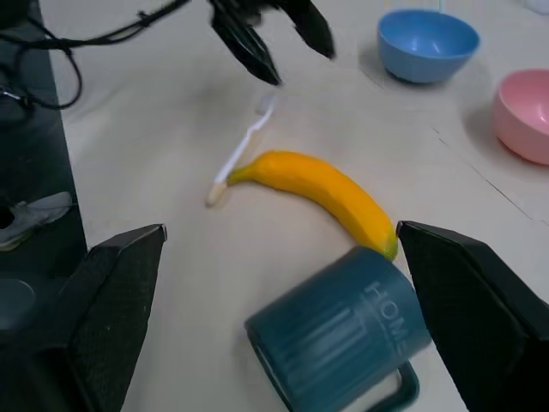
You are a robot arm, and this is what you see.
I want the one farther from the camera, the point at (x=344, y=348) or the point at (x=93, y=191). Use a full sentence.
Seen from the camera, of the point at (x=344, y=348) and the point at (x=93, y=191) the further one is the point at (x=93, y=191).
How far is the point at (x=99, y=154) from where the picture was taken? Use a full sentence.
Measured from the camera, the point at (x=99, y=154) is 37.1 centimeters away.
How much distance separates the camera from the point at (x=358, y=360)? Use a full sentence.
The point at (x=358, y=360) appears at a camera distance of 19.1 centimeters.
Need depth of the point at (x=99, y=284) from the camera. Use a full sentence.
The point at (x=99, y=284) lies at roughly 6.3 centimeters from the camera.
